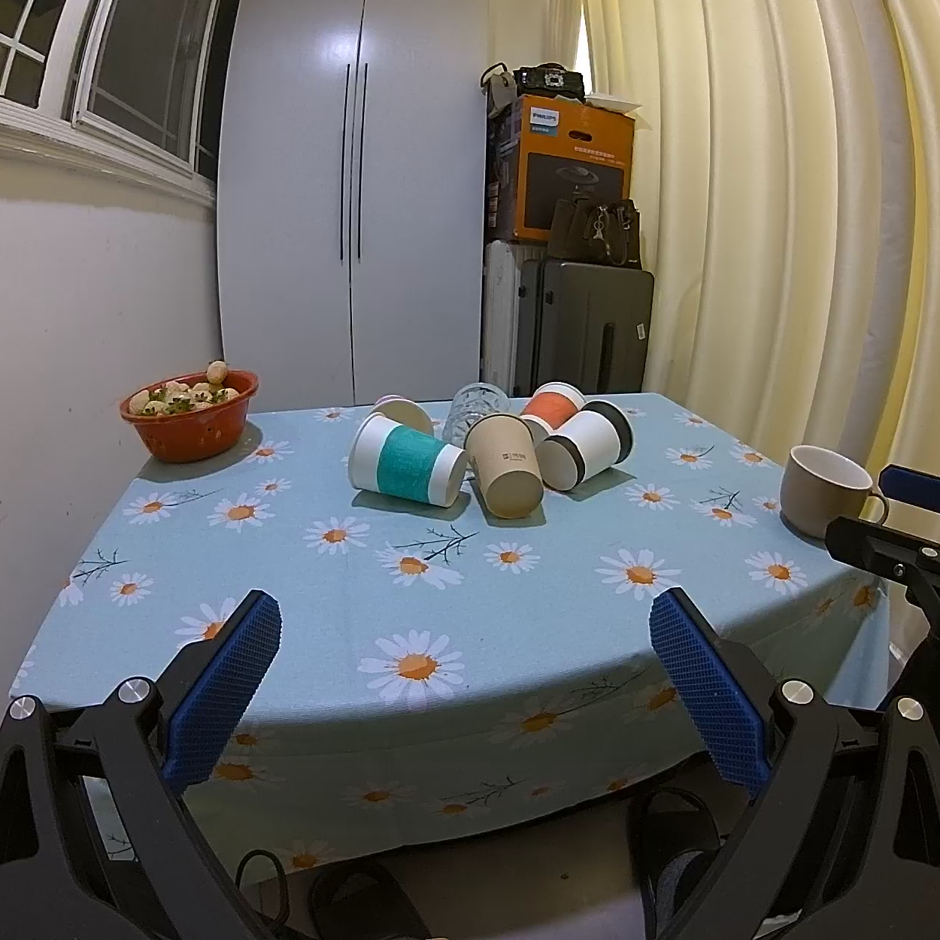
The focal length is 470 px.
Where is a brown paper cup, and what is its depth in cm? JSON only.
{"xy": [497, 442], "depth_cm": 41.4}
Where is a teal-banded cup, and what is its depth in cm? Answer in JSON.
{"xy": [392, 459], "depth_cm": 39.8}
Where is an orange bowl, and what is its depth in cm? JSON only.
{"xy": [192, 435], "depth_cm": 45.2}
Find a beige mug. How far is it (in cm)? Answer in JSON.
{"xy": [823, 486], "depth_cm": 33.9}
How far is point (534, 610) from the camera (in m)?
0.30
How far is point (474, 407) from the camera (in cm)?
48.4
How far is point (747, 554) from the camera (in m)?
0.35
